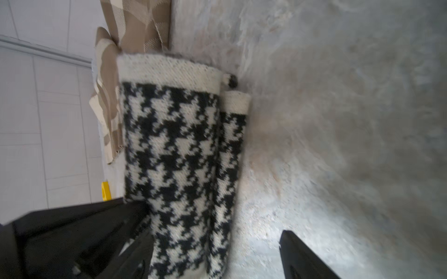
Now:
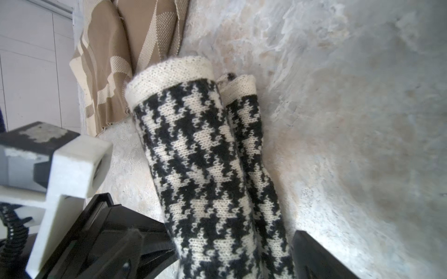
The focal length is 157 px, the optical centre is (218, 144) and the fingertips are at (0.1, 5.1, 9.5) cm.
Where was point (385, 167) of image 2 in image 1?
[348, 123]
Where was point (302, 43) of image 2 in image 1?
[257, 33]
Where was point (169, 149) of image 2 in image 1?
[144, 141]
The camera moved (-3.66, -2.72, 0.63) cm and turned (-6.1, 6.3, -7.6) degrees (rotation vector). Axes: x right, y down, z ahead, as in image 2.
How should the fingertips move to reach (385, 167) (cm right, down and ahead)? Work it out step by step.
In image 1: (348, 123)
Lens distortion: small
Corrected for the turn = (348, 123) rotated by (6.1, -6.3, 7.6) degrees = (325, 123)
Shift in x = 325 - 385 = -60 px
Pixels from centre = 325 - 218 = 107 px
Depth = (focal length * move right - pixels from centre * move ahead) / shift = (157 * (-3.66) - 107 * 0.63) / (-60) = (-574.62 - 67.41) / (-60) = -642.03 / (-60) = 10.7 cm
Right of the camera = (x - centre x) * depth / focal length = (385 - 218) * 10.7 / 157 = 11.4 cm
Down from the camera = (y - centre y) * depth / focal length = (167 - 144) * 10.7 / 157 = 1.6 cm
From the fingertips = (right, down, depth) - fingertips = (11.4, 1.6, 10.7) - (0.1, 5.1, 9.5) = (11.3, -3.5, 1.2) cm
Between the fingers? no
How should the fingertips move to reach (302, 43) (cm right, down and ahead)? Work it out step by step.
In image 1: (257, 33)
Lens distortion: small
Corrected for the turn = (257, 33) rotated by (6.1, -6.3, 7.6) degrees = (258, 15)
Shift in x = 258 - 302 = -44 px
Pixels from centre = 258 - 218 = 40 px
Depth = (focal length * move right - pixels from centre * move ahead) / shift = (157 * (-3.66) - 40 * 0.63) / (-44) = (-574.62 - 25.2) / (-44) = -599.82 / (-44) = 13.6 cm
Right of the camera ≈ 7.3 cm
Down from the camera ≈ -8.1 cm
From the fingertips = (right, down, depth) - fingertips = (7.3, -8.1, 13.6) - (0.1, 5.1, 9.5) = (7.2, -13.2, 4.1) cm
Between the fingers? no
